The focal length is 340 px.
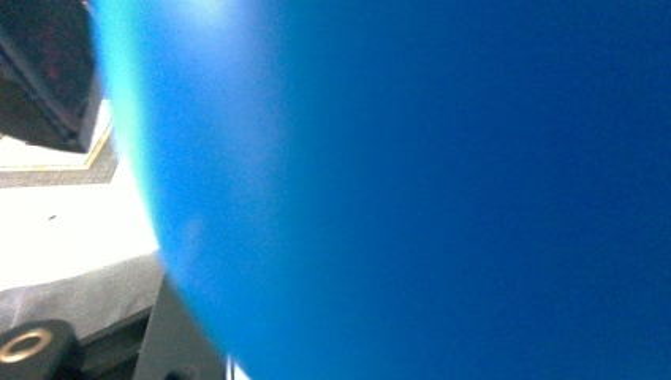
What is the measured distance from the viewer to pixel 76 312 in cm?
31.6

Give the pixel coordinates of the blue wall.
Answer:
[412,189]

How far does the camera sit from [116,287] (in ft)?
1.118

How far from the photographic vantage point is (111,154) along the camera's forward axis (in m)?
1.536

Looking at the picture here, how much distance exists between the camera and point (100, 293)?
33.6 cm

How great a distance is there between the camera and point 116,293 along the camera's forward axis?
0.336m

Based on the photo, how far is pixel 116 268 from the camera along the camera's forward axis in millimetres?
362
